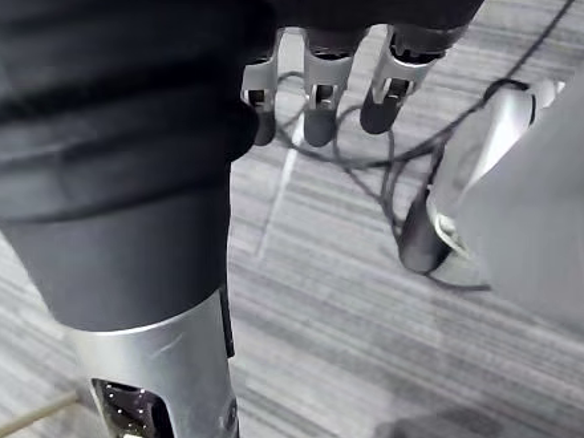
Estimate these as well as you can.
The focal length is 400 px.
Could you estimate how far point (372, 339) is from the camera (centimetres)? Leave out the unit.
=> 61.0
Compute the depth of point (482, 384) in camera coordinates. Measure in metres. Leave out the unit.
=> 0.568
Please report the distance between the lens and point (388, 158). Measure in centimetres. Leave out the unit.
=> 61.1
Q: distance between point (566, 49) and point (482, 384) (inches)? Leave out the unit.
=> 17.8
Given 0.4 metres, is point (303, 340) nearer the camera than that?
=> Nope.
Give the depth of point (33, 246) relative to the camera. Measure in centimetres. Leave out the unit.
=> 5.9
